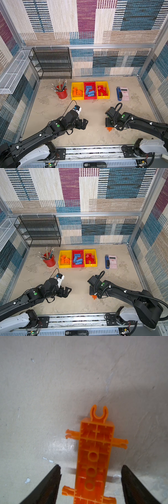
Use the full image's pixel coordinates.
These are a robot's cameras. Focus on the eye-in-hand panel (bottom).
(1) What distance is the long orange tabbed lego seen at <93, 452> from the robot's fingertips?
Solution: 0.7in.
